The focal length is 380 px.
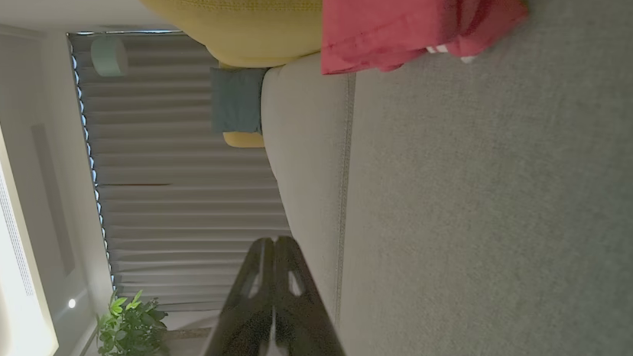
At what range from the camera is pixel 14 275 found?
8.680 feet

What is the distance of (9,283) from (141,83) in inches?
81.11

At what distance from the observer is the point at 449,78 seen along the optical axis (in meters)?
0.212

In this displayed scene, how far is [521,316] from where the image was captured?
0.160 m

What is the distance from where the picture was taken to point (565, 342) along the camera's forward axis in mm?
141

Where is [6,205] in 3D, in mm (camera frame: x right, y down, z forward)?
(-2360, 197, 2590)

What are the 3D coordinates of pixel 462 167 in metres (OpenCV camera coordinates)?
(0.072, -0.005, 0.199)

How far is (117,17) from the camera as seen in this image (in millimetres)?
2591

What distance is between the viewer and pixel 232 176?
385.0cm

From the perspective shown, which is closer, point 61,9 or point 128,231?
point 61,9

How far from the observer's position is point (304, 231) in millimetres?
833

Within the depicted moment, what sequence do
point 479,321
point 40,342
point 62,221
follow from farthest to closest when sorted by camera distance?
point 62,221
point 40,342
point 479,321

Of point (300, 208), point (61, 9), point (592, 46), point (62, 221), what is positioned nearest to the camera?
point (592, 46)

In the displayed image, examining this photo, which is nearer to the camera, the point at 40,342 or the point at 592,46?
the point at 592,46

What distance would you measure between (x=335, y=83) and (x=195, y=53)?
320.7cm

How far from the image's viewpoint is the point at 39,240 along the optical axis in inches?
121.13

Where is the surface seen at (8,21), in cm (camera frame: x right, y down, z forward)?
(-211.4, -109.7, 244.3)

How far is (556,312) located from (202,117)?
12.321ft

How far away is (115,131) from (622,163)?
13.146ft

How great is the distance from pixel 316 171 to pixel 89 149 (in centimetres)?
359.2

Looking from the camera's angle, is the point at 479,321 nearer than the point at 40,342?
Yes

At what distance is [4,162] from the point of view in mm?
2592

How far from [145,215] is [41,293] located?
1.215 m
